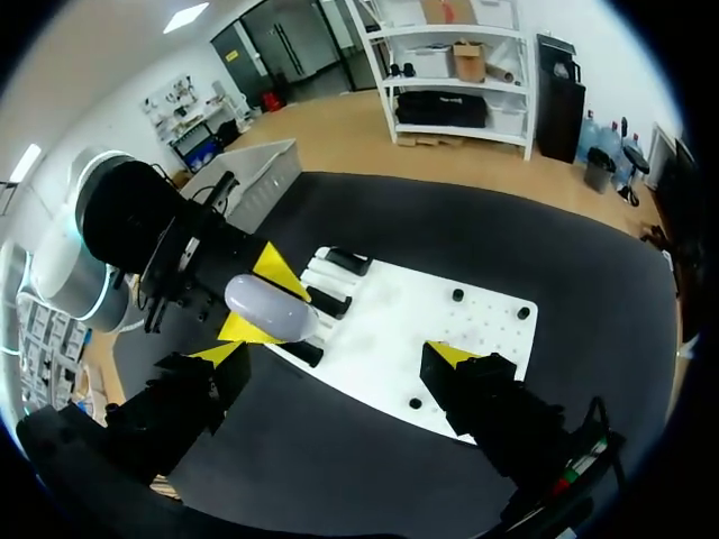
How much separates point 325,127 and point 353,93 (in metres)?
1.286

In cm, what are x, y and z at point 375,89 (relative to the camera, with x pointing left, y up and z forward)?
(-49.5, 270.7, 297.8)

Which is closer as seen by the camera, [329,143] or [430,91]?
[430,91]

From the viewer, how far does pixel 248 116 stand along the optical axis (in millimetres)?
4073

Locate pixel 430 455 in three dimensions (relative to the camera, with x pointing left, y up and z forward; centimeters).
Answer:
(-8.2, -18.4, 15.9)

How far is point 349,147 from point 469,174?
111.7cm

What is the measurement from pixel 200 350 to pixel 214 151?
4.078 meters

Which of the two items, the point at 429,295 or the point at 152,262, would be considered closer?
the point at 152,262

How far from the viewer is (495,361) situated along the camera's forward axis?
71 millimetres

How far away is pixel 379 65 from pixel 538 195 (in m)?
1.450

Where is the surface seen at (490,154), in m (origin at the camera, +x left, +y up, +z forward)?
(-1.124, 0.831, 1.440)

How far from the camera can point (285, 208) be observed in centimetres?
44.2

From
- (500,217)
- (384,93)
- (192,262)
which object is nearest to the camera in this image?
(192,262)

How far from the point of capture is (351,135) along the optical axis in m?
2.170

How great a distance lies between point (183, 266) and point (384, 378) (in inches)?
8.09

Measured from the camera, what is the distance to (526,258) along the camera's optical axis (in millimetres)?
235

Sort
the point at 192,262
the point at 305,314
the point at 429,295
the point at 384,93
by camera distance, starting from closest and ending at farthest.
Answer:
the point at 305,314, the point at 192,262, the point at 429,295, the point at 384,93

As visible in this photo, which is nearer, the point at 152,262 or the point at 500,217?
the point at 152,262

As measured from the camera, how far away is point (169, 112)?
8.831 feet

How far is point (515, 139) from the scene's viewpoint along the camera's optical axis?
4.127ft

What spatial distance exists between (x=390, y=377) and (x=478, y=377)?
17.0 cm

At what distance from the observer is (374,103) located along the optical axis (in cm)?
256.0

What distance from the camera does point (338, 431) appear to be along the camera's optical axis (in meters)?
0.200
